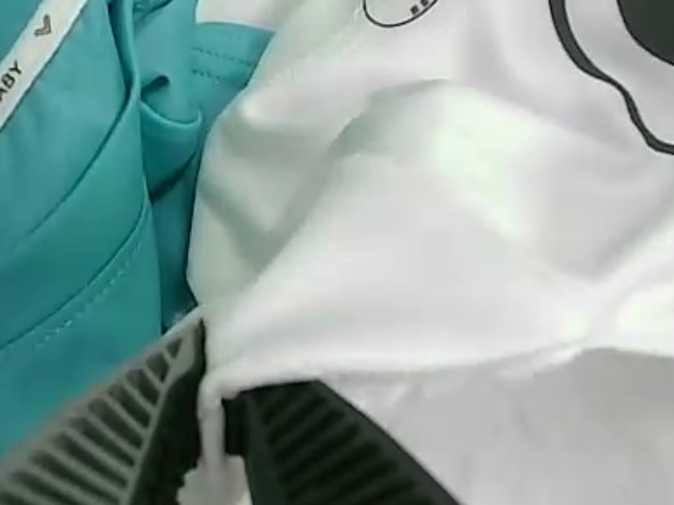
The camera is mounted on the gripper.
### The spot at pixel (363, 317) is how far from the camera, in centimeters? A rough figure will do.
13 cm

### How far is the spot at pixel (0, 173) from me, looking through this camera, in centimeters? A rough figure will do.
18 cm

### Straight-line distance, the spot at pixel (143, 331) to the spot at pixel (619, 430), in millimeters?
126 mm

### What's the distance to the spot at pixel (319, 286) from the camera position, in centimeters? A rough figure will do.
13 cm

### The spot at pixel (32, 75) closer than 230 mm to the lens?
Yes

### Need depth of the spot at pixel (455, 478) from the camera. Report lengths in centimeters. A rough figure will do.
22 cm

